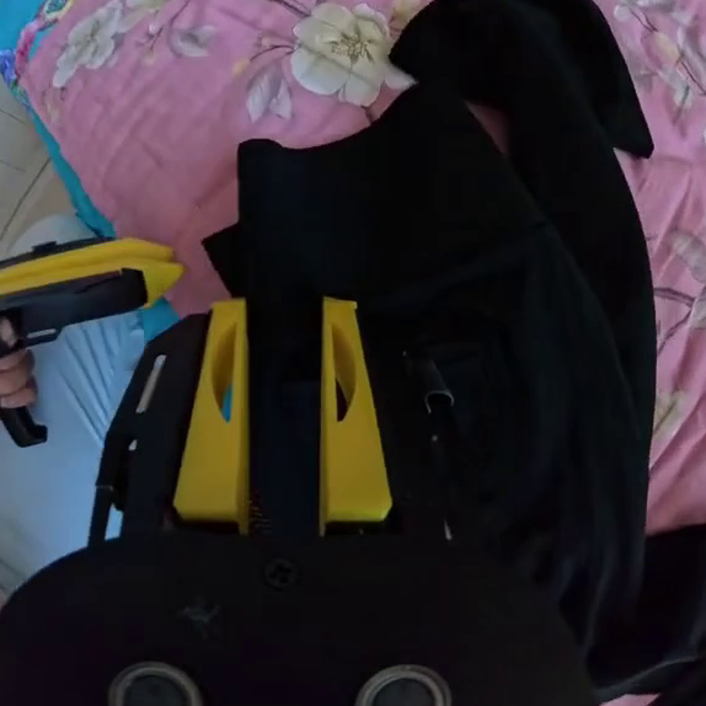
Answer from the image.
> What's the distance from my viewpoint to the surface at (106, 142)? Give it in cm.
Approximately 18.6 cm.
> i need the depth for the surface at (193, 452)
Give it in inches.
Approximately 2.7 in.
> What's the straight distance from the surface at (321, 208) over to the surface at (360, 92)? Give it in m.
Approximately 0.081 m.
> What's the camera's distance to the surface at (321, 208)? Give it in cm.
Approximately 15.6 cm.
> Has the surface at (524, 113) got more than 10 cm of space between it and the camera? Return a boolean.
True
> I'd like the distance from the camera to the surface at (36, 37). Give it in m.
Approximately 0.186 m.
